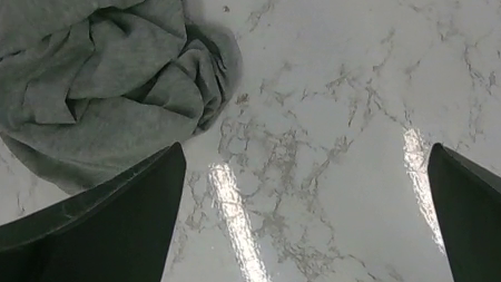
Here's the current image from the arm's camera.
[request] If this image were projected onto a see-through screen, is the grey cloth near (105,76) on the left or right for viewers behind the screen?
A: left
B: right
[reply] B
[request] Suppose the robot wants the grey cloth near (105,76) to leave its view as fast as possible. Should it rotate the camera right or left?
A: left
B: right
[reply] B
